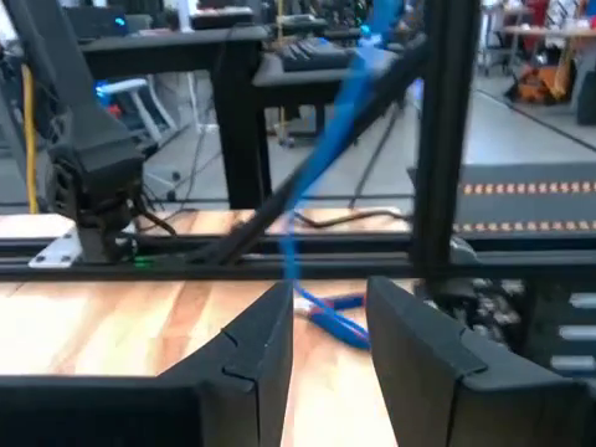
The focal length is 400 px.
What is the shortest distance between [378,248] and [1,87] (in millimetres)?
2579

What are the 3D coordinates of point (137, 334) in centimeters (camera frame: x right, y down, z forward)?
(-14.8, 10.2, 36.6)

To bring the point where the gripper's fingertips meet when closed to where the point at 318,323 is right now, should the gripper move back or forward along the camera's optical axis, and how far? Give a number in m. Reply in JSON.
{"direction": "forward", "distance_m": 0.254}

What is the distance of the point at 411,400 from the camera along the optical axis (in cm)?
7.6

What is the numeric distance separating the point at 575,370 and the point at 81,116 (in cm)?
59.3

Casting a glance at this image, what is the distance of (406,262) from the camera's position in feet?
1.38

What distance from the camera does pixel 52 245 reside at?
18.70 inches

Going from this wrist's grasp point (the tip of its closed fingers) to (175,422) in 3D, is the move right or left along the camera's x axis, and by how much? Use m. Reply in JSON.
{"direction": "left", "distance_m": 0.020}

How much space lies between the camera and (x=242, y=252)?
0.43m

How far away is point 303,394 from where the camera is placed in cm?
30.0

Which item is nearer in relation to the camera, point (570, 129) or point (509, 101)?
point (570, 129)

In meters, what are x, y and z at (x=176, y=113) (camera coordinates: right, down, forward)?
(-1.072, -0.971, 3.558)

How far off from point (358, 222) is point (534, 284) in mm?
213

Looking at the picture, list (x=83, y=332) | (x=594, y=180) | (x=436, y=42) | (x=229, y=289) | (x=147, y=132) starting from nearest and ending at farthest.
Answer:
(x=436, y=42) → (x=83, y=332) → (x=229, y=289) → (x=594, y=180) → (x=147, y=132)

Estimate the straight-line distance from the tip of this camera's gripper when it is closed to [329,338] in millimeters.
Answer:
256

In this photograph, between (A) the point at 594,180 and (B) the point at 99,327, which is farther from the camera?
(A) the point at 594,180

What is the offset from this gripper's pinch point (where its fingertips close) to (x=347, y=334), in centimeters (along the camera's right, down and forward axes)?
(3.2, 7.5, 23.3)

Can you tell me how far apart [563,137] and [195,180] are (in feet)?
9.39

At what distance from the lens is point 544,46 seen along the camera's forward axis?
12.808ft

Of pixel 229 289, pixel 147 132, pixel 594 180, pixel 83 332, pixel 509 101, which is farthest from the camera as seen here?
pixel 509 101

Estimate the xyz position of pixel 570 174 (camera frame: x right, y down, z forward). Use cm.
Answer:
(167.0, -30.0, 245.1)

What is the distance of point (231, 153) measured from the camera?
819mm

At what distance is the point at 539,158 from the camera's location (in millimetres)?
2752

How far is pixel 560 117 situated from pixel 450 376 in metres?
4.37

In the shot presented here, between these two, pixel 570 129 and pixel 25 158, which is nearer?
pixel 25 158

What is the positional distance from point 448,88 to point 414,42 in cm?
4.8

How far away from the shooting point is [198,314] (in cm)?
38.8
